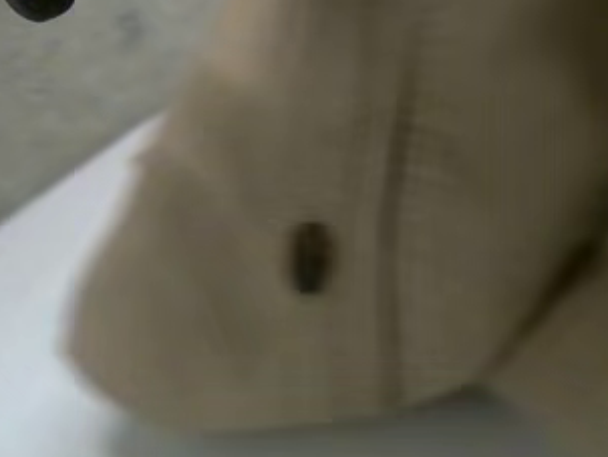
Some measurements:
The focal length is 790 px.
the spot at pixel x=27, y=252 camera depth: 470 millimetres
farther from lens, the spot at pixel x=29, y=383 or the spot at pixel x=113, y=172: the spot at pixel x=113, y=172
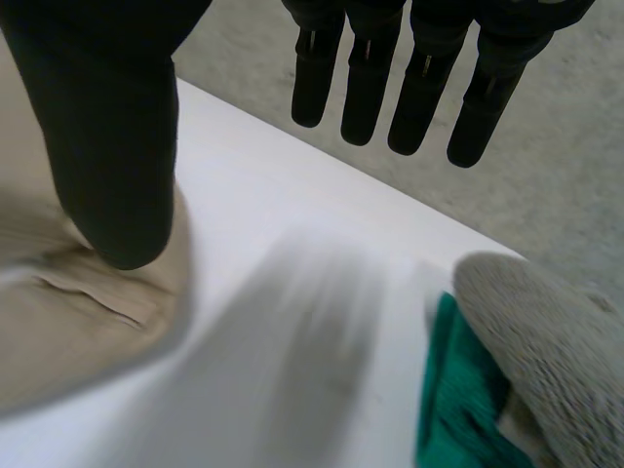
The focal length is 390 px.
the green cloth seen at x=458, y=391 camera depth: 197 millimetres
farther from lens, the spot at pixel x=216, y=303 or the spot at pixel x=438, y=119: the spot at pixel x=438, y=119
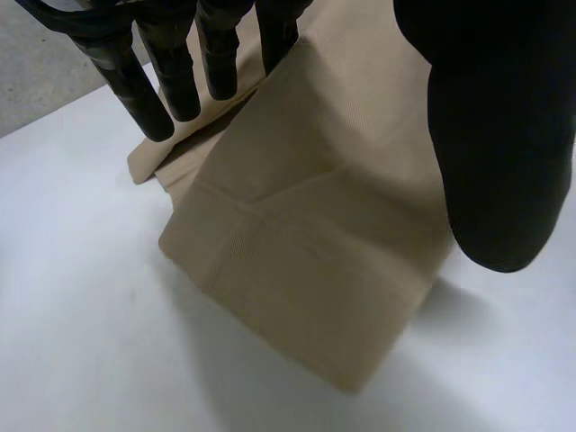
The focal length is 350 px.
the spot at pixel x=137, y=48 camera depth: 590 millimetres
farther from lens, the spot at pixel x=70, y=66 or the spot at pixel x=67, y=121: the spot at pixel x=70, y=66
